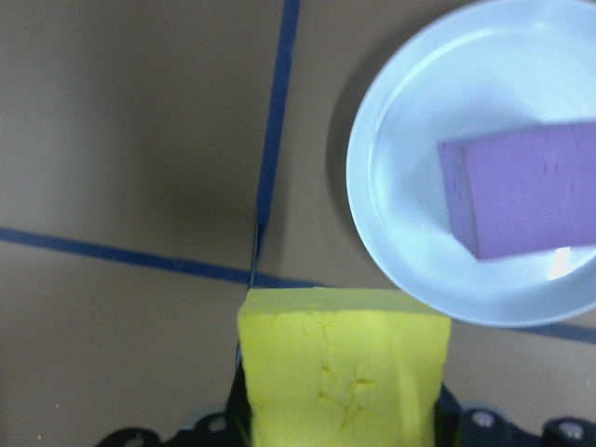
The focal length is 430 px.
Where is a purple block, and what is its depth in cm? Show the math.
Pixel: (526, 192)
Edges: (516, 130), (533, 252)
Size in pixels = sqrt((533 - 516)**2 + (252 - 130)**2) = 123 px
Physical size ~ 5.6 cm
Depth = focal length * physical size / size in pixels = 430 * 5.6 / 123 = 19.6 cm
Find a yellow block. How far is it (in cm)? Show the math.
Pixel: (343, 363)
Edges: (242, 367), (443, 367)
Size in pixels = 443 - 242 = 201 px
Physical size ~ 5.7 cm
Depth = focal length * physical size / size in pixels = 430 * 5.7 / 201 = 12.2 cm
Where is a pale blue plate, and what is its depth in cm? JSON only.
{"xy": [410, 185], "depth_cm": 26.1}
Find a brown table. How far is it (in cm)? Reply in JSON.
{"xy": [120, 141], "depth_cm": 28.3}
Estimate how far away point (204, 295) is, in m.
0.291
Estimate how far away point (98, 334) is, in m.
0.307
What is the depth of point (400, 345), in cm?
12.1
